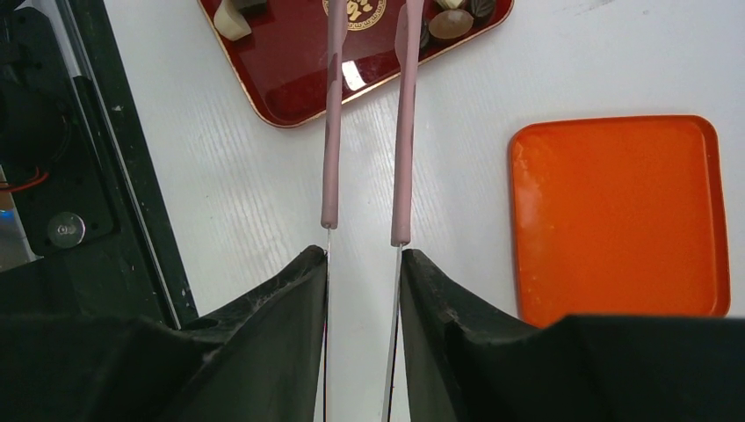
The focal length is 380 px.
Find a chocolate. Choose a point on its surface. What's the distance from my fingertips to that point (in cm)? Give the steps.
Where the fingertips would meet: pixel (363, 256), depth ≈ 14.9 cm
Chocolate: pixel (451, 24), depth ≈ 31.4 cm
Forward = object depth - fingertip depth = 31.4 - 14.9 = 16.5 cm
Right of the fingertips ≈ 7.0 cm
Down from the fingertips ≈ -17.2 cm
Straight-line distance = √(forward² + right² + down²) = √(16.5² + 7.0² + (-17.2)²) = 24.8 cm
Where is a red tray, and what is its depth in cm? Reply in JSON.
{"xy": [278, 57], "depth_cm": 32.5}
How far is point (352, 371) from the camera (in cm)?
32.4
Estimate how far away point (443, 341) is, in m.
0.066
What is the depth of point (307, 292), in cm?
9.9
